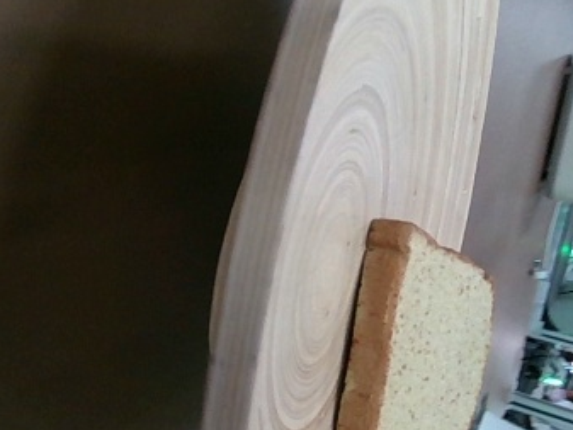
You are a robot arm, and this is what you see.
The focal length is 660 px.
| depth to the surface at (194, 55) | 0.20 m |
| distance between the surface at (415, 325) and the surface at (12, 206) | 0.16 m |
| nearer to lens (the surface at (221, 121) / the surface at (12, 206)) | the surface at (12, 206) |
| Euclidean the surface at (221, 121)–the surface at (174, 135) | 0.03 m |
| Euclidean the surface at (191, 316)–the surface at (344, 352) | 0.06 m |
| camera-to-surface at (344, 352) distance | 0.23 m |
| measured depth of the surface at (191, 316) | 0.23 m |
